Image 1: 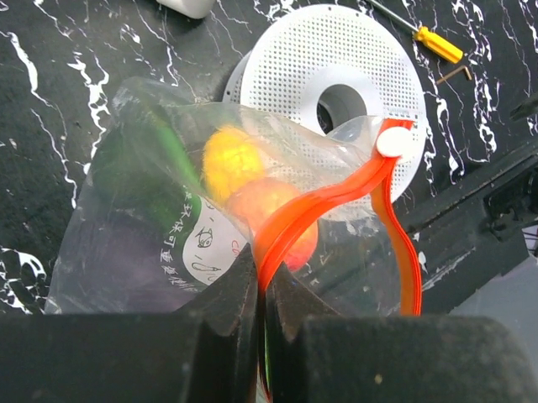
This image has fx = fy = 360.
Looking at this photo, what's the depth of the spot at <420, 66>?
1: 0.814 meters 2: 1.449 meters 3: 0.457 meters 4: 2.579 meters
3: 0.457 meters
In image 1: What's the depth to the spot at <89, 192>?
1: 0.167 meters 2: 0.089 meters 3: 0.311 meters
3: 0.311 meters
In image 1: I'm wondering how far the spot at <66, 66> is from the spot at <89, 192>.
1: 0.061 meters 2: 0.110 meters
2: 0.110 meters
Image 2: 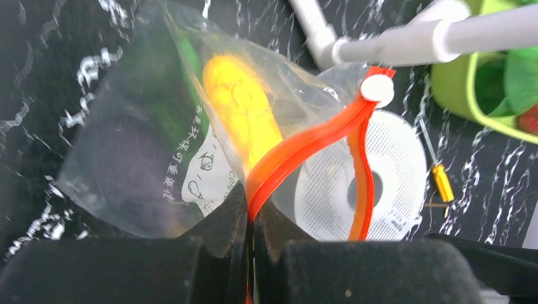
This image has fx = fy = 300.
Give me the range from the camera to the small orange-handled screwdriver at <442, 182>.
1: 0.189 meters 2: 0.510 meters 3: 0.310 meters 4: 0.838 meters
2: 0.510 meters
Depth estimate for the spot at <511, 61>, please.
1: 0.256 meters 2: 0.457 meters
2: 0.457 meters
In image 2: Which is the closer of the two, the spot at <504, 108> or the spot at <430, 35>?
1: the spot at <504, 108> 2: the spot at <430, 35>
2: the spot at <430, 35>
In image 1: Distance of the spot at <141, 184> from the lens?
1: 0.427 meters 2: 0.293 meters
2: 0.293 meters
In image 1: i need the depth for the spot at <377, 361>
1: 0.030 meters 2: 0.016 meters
1: 0.030 meters
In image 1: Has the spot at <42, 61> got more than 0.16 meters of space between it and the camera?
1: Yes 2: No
1: Yes
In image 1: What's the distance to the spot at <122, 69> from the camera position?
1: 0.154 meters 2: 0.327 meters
2: 0.327 meters
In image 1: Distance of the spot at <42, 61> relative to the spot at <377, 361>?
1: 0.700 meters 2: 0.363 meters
2: 0.363 meters
